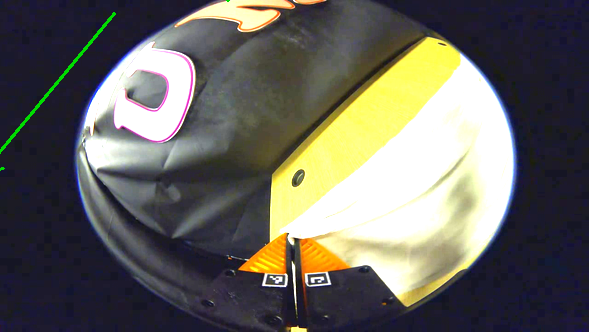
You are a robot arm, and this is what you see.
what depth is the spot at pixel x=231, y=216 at 55.7 cm
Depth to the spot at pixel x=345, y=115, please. 34.4 cm
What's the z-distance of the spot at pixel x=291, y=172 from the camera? 45.4 cm
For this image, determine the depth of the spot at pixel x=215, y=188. 47.0 cm
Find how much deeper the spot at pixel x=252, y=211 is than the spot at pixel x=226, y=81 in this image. 33.8 cm
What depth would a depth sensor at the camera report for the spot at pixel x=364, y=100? 30.0 cm
